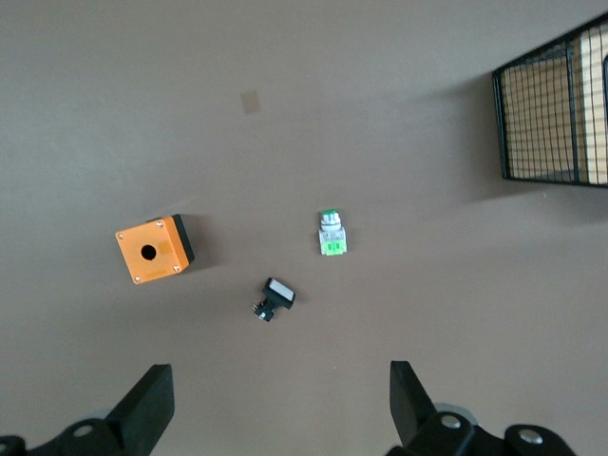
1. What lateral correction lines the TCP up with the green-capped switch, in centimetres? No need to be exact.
right by 5 cm
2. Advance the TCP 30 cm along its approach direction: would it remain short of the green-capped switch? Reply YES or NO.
YES
